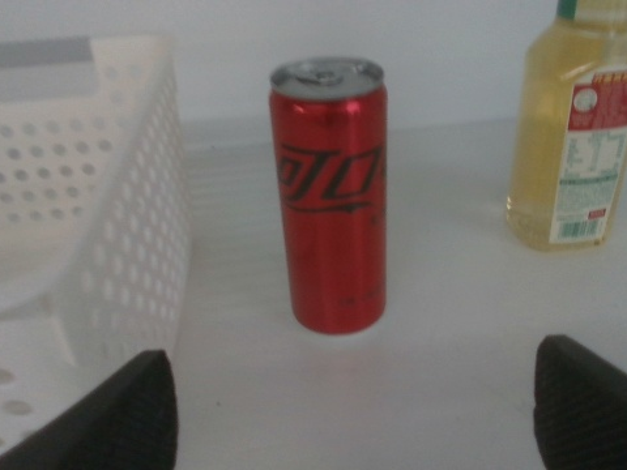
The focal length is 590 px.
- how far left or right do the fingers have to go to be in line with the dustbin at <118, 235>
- Left 9 cm.
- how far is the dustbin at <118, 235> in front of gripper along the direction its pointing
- 11 cm.
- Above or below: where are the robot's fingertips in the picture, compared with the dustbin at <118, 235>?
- Below.
